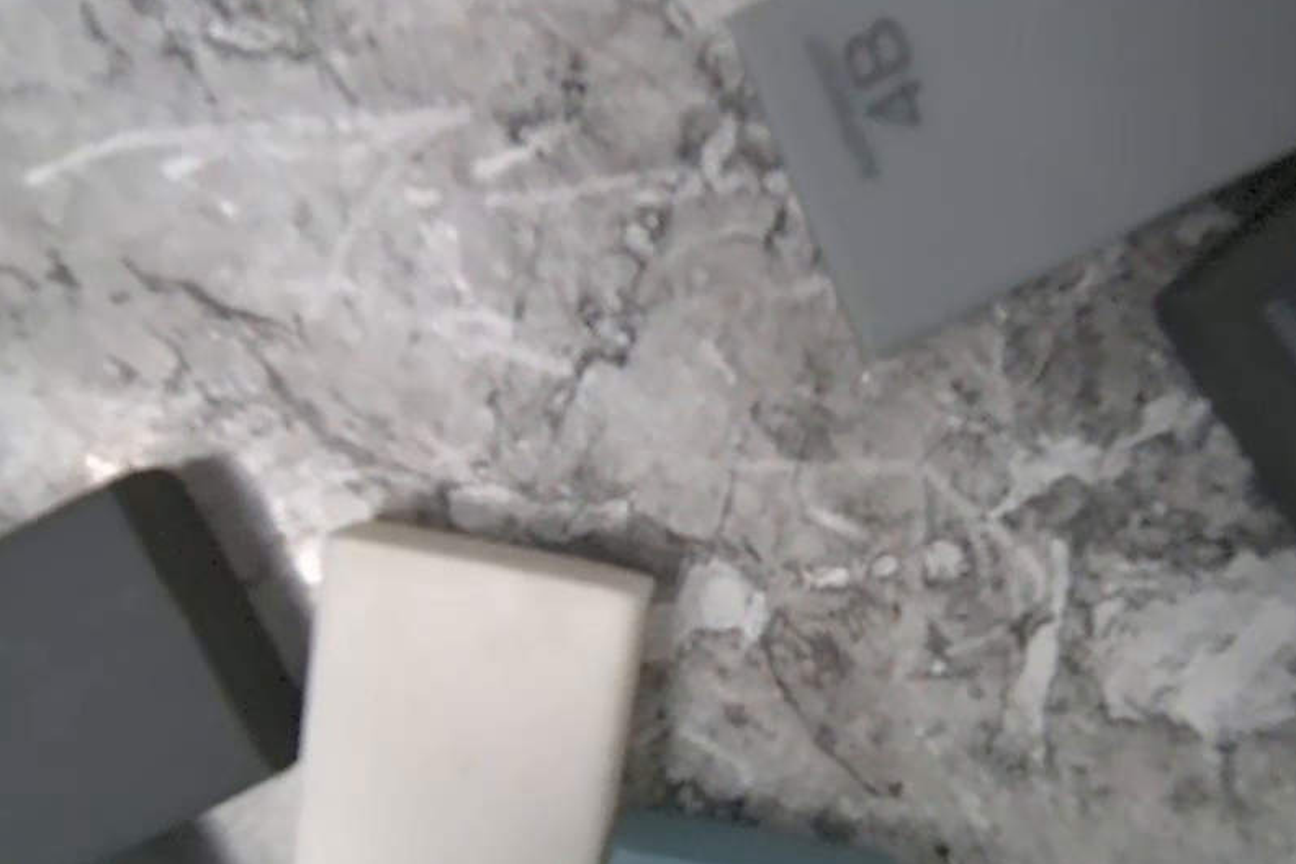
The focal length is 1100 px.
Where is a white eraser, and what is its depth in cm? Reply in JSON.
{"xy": [470, 640], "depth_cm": 8.7}
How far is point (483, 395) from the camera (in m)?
0.09
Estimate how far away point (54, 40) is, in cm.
8.7
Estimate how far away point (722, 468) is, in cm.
9.4
